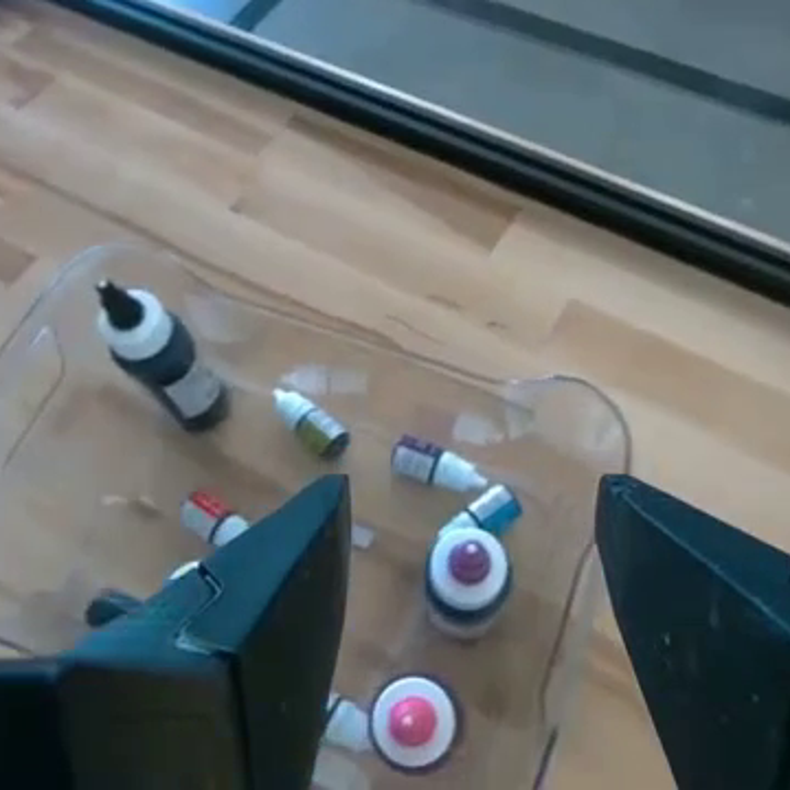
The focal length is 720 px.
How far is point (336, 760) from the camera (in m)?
0.321
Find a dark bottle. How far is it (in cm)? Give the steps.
Pixel: (145, 332)
Edges: (135, 378), (185, 328)
Apparent span = sqrt((185 - 135)^2 + (378 - 328)^2) = 71 px
True span: about 3.1 cm
Depth = focal length * true span / apparent span = 720 * 3.1 / 71 = 31.4 cm
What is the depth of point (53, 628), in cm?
35.0
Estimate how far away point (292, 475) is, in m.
0.379
